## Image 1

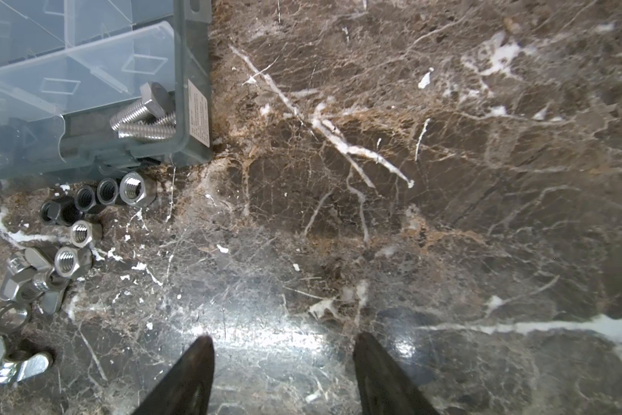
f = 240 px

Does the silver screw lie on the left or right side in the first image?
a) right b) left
b)
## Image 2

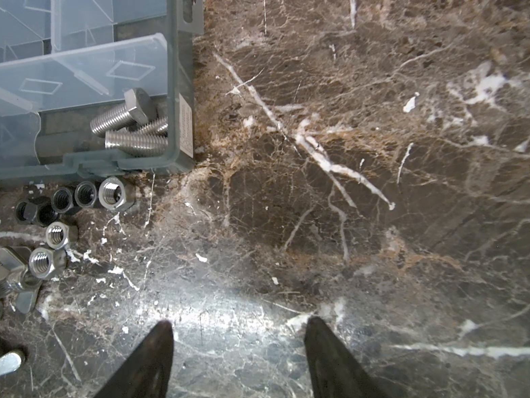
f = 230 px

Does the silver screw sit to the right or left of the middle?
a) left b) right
a)
